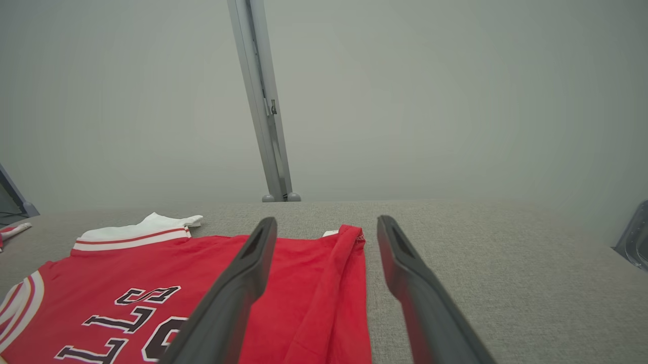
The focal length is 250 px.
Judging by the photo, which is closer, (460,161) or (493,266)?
(493,266)

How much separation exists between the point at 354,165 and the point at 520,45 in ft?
1.42

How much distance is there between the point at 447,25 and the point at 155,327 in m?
0.68

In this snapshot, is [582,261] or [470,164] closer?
[582,261]

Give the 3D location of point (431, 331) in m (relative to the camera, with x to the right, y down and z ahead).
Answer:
(0.027, 0.033, 0.062)

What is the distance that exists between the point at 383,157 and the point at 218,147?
45.0 cm

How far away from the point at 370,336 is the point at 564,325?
0.541 feet

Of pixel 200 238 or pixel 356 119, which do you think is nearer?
pixel 200 238

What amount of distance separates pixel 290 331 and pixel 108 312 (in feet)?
0.60

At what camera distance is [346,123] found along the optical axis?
623 millimetres

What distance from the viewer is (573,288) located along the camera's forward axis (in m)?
0.23

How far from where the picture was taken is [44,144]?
29.64 inches

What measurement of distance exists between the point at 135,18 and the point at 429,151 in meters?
0.76

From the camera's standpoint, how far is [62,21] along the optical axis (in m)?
0.57

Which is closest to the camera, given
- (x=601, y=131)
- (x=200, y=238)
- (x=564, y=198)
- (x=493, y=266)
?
(x=493, y=266)

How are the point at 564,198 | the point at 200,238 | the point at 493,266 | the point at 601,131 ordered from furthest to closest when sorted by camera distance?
the point at 564,198
the point at 601,131
the point at 200,238
the point at 493,266

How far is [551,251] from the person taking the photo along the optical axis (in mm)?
280

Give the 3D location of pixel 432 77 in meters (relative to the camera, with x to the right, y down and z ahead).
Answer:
(0.241, -0.278, 0.545)

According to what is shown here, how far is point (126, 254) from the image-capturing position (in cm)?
30.5

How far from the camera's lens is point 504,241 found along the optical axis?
0.30 metres

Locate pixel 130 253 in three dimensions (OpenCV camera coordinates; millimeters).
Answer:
(-240, 64, 306)

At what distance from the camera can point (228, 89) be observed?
1.999ft

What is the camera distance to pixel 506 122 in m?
0.57
